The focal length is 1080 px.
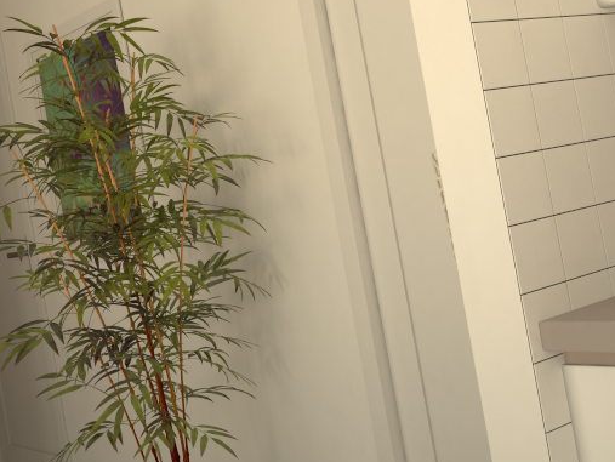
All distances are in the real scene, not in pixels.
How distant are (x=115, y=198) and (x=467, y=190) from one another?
1437 mm

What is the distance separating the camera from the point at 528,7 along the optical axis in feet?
5.04

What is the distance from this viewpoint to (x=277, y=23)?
2894mm

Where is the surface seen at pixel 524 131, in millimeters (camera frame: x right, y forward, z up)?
(310, 1512, 141)

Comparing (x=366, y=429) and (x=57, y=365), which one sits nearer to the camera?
(x=366, y=429)

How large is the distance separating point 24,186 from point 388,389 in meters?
2.26

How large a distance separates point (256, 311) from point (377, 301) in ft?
1.78

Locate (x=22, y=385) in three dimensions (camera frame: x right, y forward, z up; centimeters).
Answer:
(-126, 497, -68)

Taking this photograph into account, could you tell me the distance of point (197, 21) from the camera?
10.6 ft

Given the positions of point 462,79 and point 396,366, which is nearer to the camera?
point 462,79

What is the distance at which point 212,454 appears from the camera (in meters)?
3.57

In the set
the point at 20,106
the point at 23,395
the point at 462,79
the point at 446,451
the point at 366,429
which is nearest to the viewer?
the point at 462,79

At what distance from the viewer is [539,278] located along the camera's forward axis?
1.51 metres

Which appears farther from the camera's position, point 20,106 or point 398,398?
point 20,106

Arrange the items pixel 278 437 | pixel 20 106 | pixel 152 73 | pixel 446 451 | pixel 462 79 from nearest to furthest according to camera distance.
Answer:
pixel 462 79 → pixel 446 451 → pixel 278 437 → pixel 152 73 → pixel 20 106

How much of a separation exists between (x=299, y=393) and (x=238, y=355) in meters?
0.31

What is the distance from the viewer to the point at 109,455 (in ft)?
13.9

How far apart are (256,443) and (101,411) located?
3.57 feet

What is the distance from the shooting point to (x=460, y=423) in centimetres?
262

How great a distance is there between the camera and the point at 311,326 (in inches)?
118

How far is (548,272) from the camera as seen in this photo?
152 centimetres

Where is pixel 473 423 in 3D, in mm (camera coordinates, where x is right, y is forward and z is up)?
(396, 2584, -456)

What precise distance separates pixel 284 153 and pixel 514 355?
1545mm
